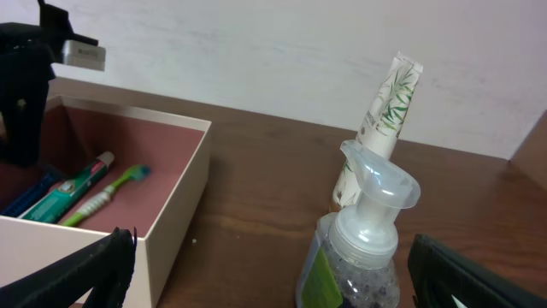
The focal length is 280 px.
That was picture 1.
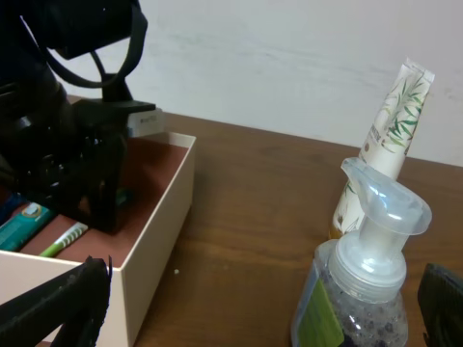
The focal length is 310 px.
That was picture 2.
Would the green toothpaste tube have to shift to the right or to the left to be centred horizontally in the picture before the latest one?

right

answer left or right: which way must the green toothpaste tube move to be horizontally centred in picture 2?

right

